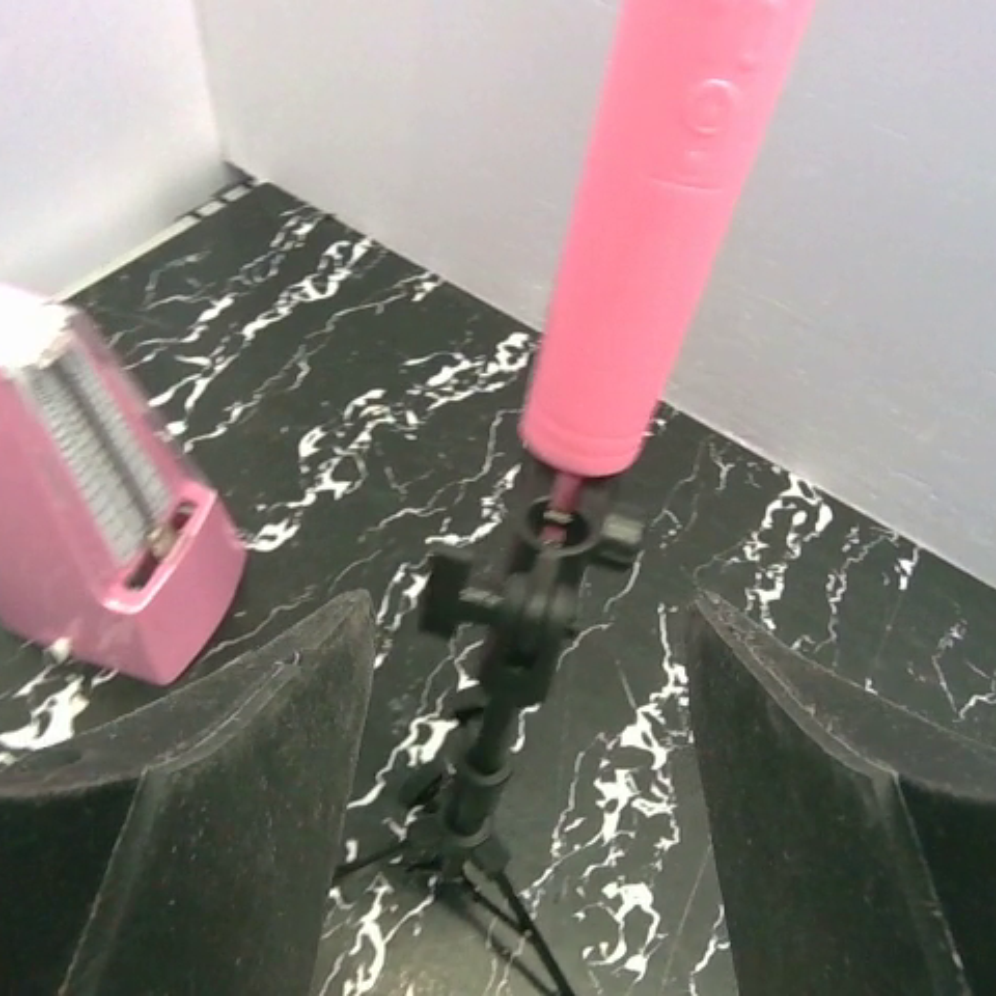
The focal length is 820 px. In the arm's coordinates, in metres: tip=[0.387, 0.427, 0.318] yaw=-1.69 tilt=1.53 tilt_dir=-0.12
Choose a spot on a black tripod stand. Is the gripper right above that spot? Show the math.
Black tripod stand: pixel (453, 793)
Going straight down, the gripper lands at: (440, 934)
Error right in the image ≈ -0.004 m
Error up in the image ≈ 0.023 m
Image right, in the arm's axes = (cos(yaw), sin(yaw)) = (cos(-1.69), sin(-1.69)) = (-0.119, -0.993)
Image up, in the arm's axes = (-sin(yaw), cos(yaw)) = (0.993, -0.119)
Move = error right × image right + error up × image up = -0.004 × (-0.119, -0.993) + 0.023 × (0.993, -0.119) = (0.023, 0.001) m
Target = tip + move = (0.387, 0.427) + (0.023, 0.001) = (0.410, 0.428) m
Length of the move = √(0.023² + 0.001²) = 0.023 m
Lined up (within 0.02 m)? 0.023 ≥ 0.02, so no
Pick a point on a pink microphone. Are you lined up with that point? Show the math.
Pink microphone: pixel (696, 71)
Going straight down, the gripper lands at: (440, 934)
Error right in the image ≈ 0.020 m
Error up in the image ≈ 0.074 m
Image right, in the arm's axes = (cos(yaw), sin(yaw)) = (cos(-1.69), sin(-1.69)) = (-0.119, -0.993)
Image up, in the arm's axes = (-sin(yaw), cos(yaw)) = (0.993, -0.119)
Move = error right × image right + error up × image up = 0.020 × (-0.119, -0.993) + 0.074 × (0.993, -0.119) = (0.071, -0.029) m
Target = tip + move = (0.387, 0.427) + (0.071, -0.029) = (0.458, 0.398) m
Length of the move = √(0.071² + (-0.029)²) = 0.077 m
Lined up (within 0.02 m)? 0.077 ≥ 0.02, so no
